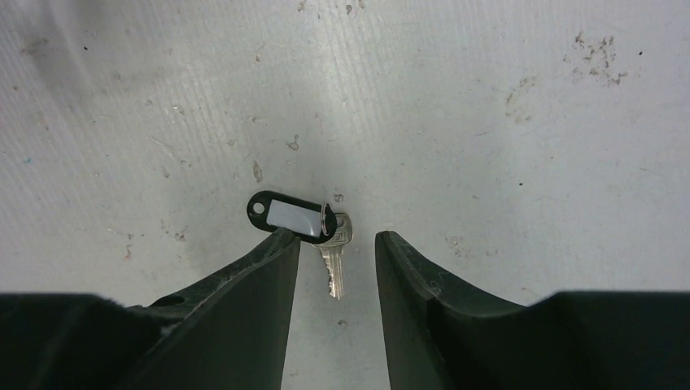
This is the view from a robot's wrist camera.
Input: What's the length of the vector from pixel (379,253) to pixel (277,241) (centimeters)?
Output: I get 4.1cm.
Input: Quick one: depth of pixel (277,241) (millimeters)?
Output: Its depth is about 124mm.
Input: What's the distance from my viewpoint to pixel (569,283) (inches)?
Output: Approximately 8.7in.
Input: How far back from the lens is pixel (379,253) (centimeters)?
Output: 14.0cm from the camera.
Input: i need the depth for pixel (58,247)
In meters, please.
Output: Roughly 0.182m from the viewpoint.
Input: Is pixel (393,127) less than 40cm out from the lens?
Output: yes
